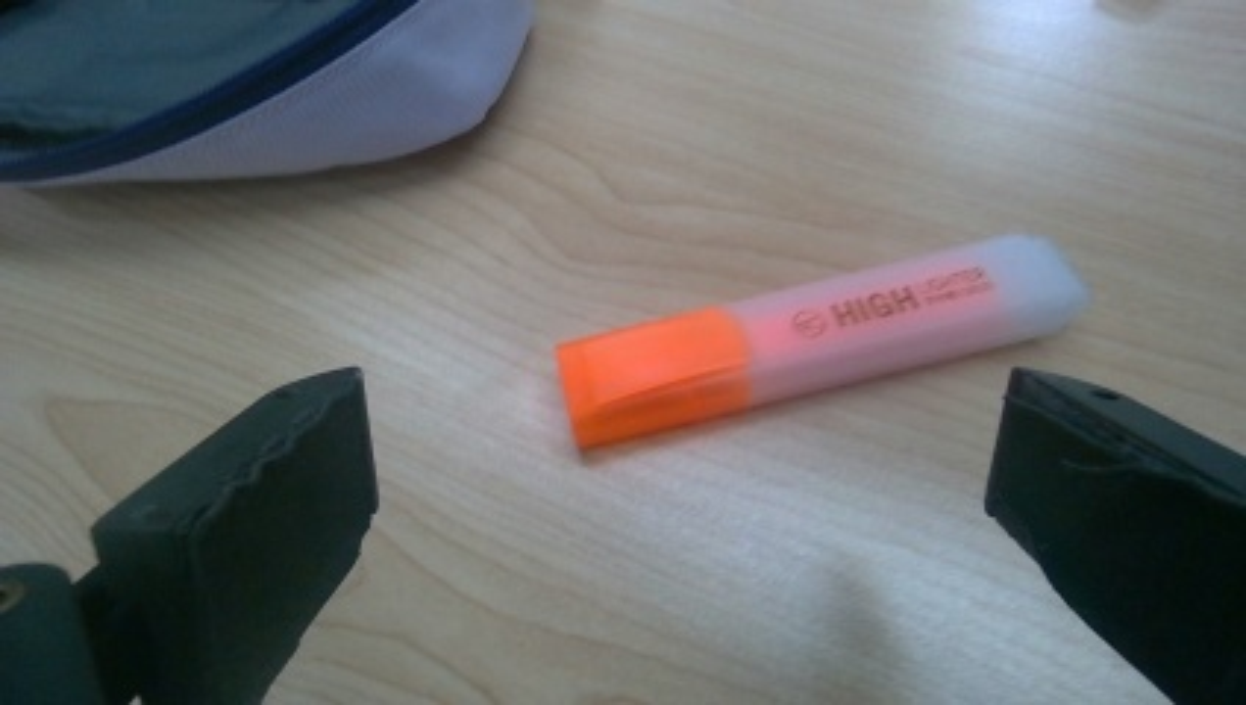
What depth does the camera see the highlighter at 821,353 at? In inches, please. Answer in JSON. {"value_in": 5.5}
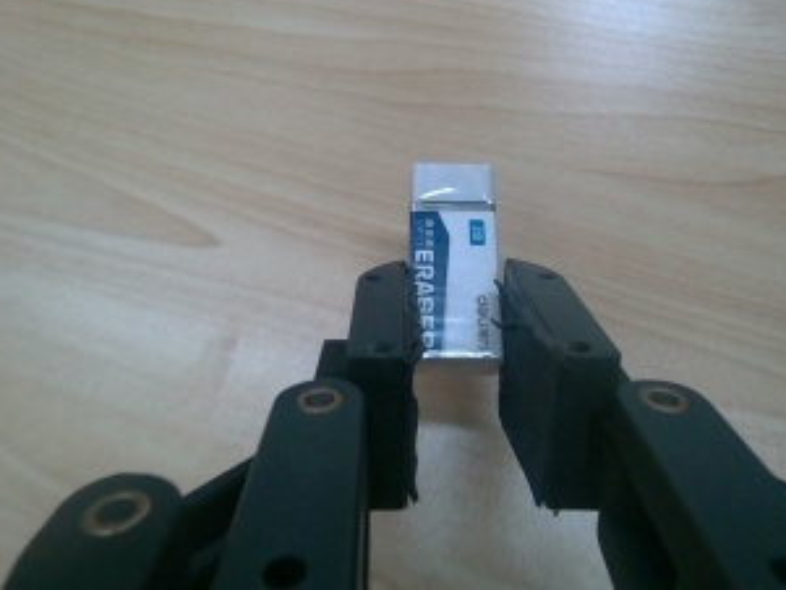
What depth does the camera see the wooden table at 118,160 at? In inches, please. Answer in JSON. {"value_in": 6.1}
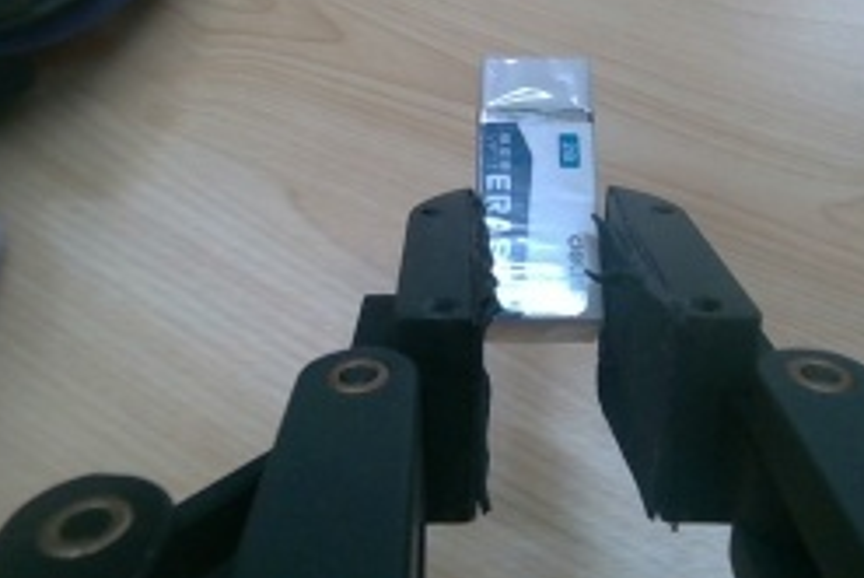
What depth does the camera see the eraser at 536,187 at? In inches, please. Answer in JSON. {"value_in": 4.3}
